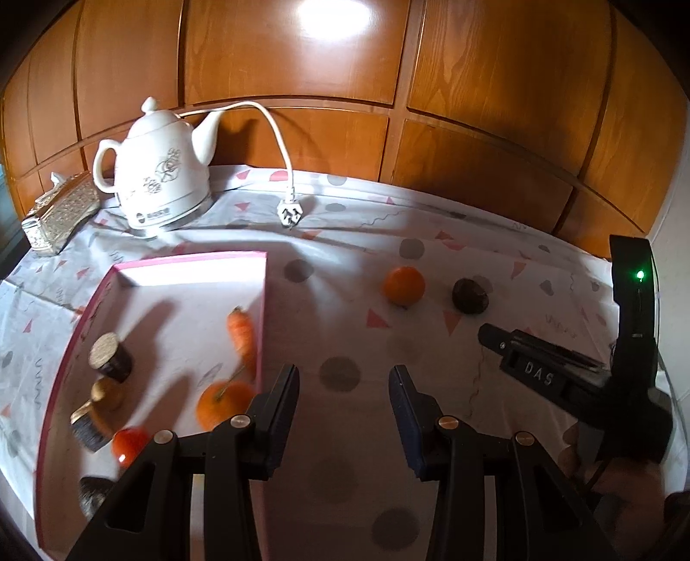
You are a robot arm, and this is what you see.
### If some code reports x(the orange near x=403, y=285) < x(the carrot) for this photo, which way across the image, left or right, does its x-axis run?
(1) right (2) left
2

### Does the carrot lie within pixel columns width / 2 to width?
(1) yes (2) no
2

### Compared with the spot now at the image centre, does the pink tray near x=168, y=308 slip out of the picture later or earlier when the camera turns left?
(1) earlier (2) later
2

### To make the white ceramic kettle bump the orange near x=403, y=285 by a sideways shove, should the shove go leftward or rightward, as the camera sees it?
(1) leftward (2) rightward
2

